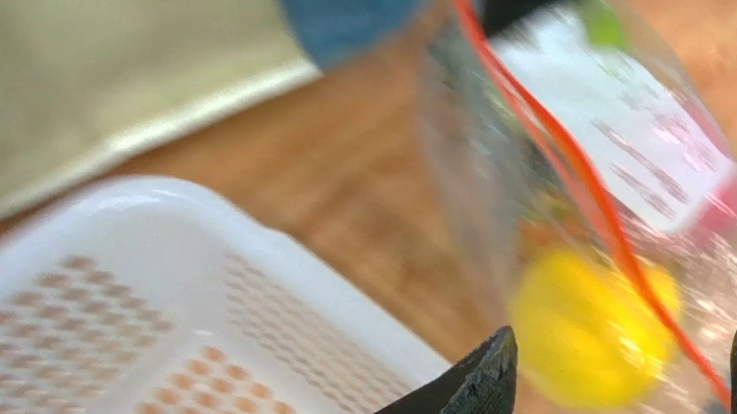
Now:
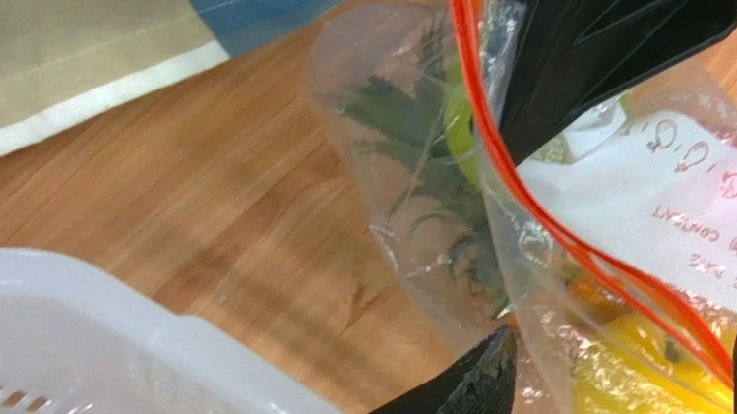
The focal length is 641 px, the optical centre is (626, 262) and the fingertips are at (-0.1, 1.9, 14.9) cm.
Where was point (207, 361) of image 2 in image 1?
[298, 271]
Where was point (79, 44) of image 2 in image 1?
[210, 60]
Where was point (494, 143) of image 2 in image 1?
[479, 35]
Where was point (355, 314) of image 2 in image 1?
[407, 283]
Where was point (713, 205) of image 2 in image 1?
[646, 135]
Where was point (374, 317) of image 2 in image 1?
[422, 287]
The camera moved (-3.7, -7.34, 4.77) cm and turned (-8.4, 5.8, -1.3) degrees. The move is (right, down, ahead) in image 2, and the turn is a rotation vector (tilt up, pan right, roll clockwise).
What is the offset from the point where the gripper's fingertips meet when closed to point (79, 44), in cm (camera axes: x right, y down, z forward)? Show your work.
Same point in image 1: (210, 60)
Lens distortion: small
With the camera's turn undone = (210, 60) rotated by (8.4, -5.8, 1.3) degrees = (86, -82)
Disparity in y = -82 - 44 = -126 px
Pixels from centre = -82 - 262 = -344 px
Depth = (focal length * move down - pixels from centre * move ahead) / disparity = (641 * (-7.34) - (-344) * 4.77) / (-126) = (-4704.94 - (-1640.88)) / (-126) = -3064.06 / (-126) = 24.3 cm
Right of the camera: about -21.1 cm
Down from the camera: about -8.4 cm
From the fingertips = (right, down, depth) - fingertips = (-21.1, -8.4, 24.3) - (-0.1, 1.9, 14.9) = (-21.0, -10.3, 9.4) cm
Between the fingers? no
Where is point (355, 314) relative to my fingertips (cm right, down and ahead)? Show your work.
Same point in image 1: (407, 283)
Lens distortion: small
With the camera's turn undone = (407, 283) rotated by (8.4, -5.8, 1.3) degrees = (330, 182)
Disparity in y = 182 - 314 = -132 px
Pixels from centre = 182 - 262 = -80 px
Depth = (focal length * move down - pixels from centre * move ahead) / disparity = (641 * (-7.34) - (-80) * 4.77) / (-132) = (-4704.94 - (-381.6)) / (-132) = -4323.34 / (-132) = 32.8 cm
Right of the camera = (x - centre x) * depth / focal length = (355 - 626) * 32.8 / 641 = -13.9 cm
Down from the camera = (y - centre y) * depth / focal length = (314 - 262) * 32.8 / 641 = 2.7 cm
From the fingertips = (right, down, depth) - fingertips = (-13.9, 2.7, 32.8) - (-0.1, 1.9, 14.9) = (-13.8, 0.8, 17.9) cm
Between the fingers? no
